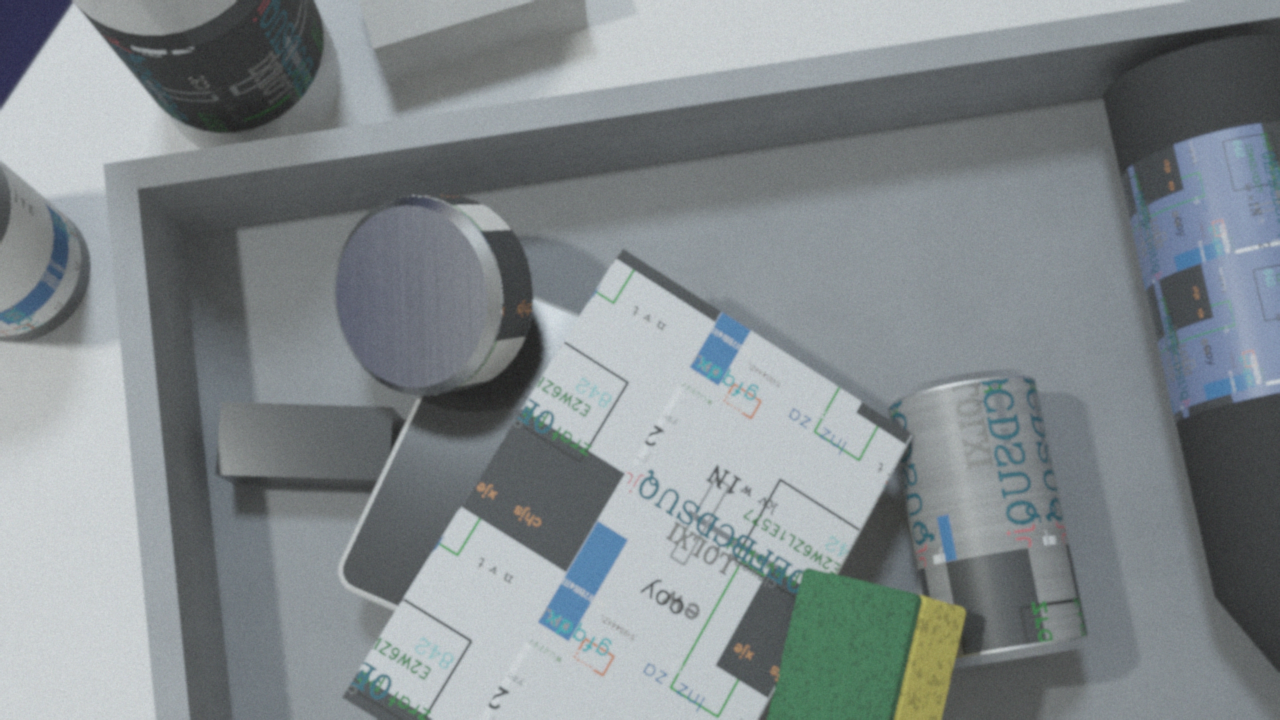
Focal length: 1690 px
distance from camera to the block at x=305, y=444? I need it in centimetres.
75.2
Estimate the camera's range to the point at x=975, y=697. I need it in centimetres.
76.0
please estimate depth for the point at x=470, y=146
I need it in centimetres.
74.9
Camera-to-can at x=433, y=294 range? I need it in centimetres.
70.8
How far apart, point to point, are the block at x=305, y=444 and the point at x=470, y=146? I need it in centimetres.
15.2
does the camera sit more than 30 centimetres from the point at x=307, y=541
Write 1 for yes and 0 for no.
1
